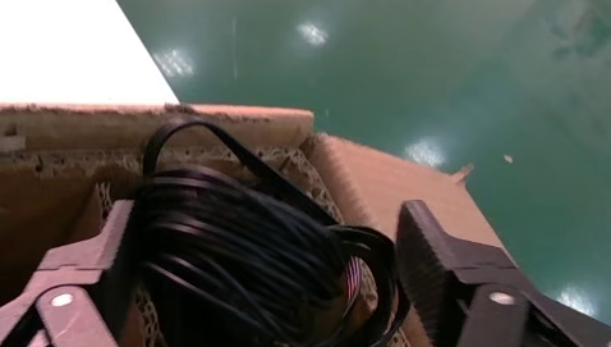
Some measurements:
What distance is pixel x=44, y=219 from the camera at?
17.0 centimetres

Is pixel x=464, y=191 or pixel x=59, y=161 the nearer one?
pixel x=59, y=161

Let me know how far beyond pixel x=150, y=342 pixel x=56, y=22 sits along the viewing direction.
38.5 centimetres

